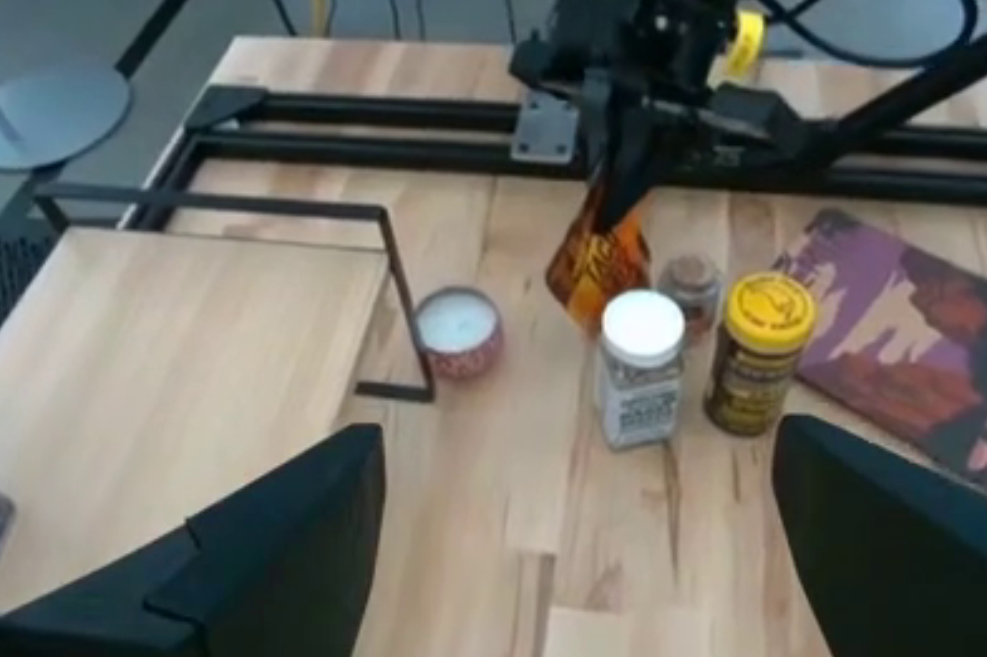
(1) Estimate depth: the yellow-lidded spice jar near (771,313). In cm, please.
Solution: 44.8cm
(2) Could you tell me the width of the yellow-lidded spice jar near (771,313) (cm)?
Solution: 4.4cm
